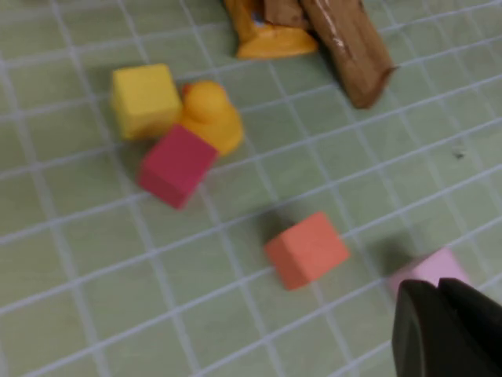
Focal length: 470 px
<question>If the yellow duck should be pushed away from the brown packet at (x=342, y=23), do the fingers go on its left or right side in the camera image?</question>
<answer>Right</answer>
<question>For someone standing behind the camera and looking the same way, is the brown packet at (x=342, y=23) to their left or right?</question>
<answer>Right</answer>
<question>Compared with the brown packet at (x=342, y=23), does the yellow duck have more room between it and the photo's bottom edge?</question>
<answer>No</answer>
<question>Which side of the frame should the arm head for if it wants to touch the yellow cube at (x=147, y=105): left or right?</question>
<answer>Left</answer>
